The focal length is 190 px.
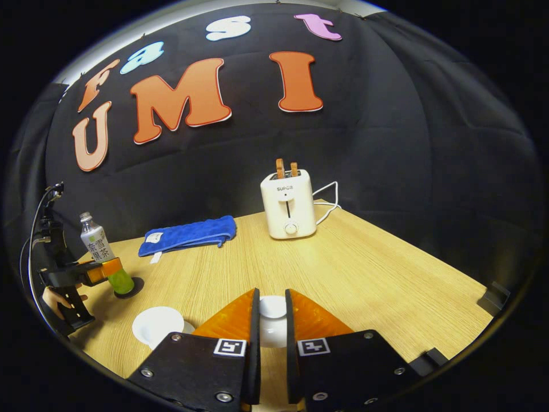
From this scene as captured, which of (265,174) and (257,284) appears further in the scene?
(265,174)

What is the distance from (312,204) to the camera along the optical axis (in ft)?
1.455

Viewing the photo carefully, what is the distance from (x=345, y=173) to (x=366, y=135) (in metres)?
0.199

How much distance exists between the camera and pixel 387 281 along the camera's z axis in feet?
0.744

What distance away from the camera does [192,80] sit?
18.32 inches

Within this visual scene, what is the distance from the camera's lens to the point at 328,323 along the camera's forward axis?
8.5cm

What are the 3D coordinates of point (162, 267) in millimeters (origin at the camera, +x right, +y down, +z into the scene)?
(-289, 179, 388)

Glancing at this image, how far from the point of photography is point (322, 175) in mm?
686

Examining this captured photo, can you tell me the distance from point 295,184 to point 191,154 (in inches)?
15.64

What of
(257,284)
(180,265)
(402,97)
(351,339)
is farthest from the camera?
(402,97)

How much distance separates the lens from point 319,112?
0.587 meters

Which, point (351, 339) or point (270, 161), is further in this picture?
point (270, 161)

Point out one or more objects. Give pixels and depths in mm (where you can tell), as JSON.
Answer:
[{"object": "smooth white lid", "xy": [273, 307]}, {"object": "wooden table", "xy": [359, 274], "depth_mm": 264}, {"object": "open white teacup", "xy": [158, 325], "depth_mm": 136}]

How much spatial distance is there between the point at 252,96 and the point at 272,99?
0.071m

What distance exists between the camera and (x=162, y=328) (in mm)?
134

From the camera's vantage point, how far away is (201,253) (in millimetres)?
451

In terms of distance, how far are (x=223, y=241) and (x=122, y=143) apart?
578 mm

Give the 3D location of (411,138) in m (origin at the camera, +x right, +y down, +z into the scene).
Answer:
(0.482, -0.273, 0.472)
